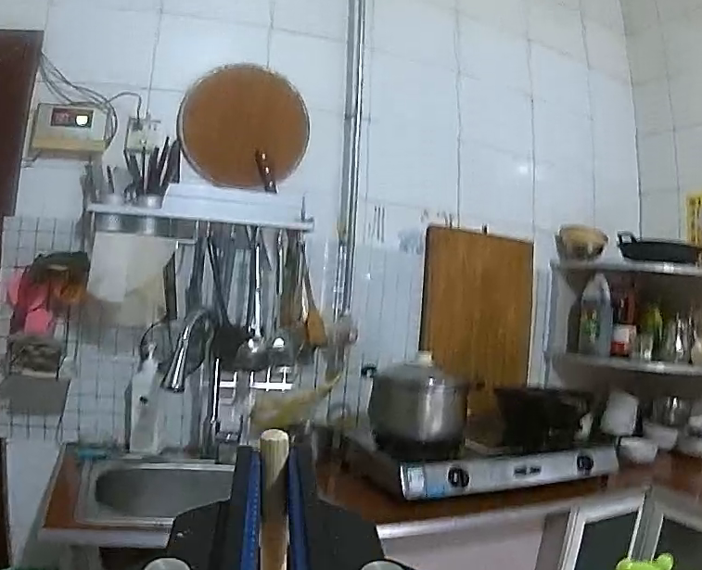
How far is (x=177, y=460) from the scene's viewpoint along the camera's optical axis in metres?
1.34

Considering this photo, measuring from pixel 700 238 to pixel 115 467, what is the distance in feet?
6.90

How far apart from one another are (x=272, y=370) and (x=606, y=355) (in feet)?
3.68

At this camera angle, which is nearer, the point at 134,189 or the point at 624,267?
the point at 134,189

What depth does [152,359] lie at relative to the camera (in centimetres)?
139.8

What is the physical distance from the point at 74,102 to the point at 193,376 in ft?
2.67

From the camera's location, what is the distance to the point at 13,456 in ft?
4.25

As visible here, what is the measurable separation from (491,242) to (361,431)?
30.62 inches

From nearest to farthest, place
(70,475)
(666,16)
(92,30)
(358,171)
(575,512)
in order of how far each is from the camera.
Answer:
(70,475)
(575,512)
(92,30)
(358,171)
(666,16)

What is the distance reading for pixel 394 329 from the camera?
1.72m

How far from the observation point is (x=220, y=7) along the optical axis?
1535mm

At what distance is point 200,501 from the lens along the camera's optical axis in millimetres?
1098

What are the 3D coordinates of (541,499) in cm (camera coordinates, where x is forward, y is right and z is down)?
(126.2, 47.1, 50.1)

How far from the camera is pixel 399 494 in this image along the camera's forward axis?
117.2 cm

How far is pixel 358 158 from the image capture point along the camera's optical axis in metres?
1.69

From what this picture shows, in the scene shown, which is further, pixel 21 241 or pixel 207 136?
pixel 207 136

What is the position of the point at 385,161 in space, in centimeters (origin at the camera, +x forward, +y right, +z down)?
(172.8, 10.9, -37.6)

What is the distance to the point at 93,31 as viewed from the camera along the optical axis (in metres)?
1.39

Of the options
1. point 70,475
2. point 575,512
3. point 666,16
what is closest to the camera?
point 70,475

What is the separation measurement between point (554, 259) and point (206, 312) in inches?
49.83

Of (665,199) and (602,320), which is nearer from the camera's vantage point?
(602,320)

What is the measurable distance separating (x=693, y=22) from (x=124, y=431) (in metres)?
2.55

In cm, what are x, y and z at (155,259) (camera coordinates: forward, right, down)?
(135.1, -47.7, -6.8)
